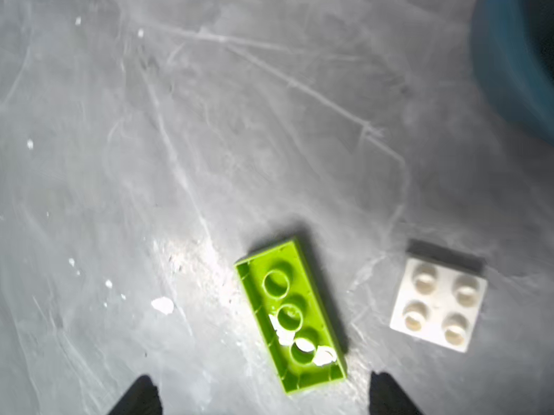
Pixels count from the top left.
### In terms of the image's left and right, which way does the white square brick located at [438, 304] go to reach the green brick located at [289, 315]?
left

### Hey, if I nudge the gripper 20mm forward, are the fingertips going to end up short of the white square brick located at [438, 304]? Reply YES or NO.
YES

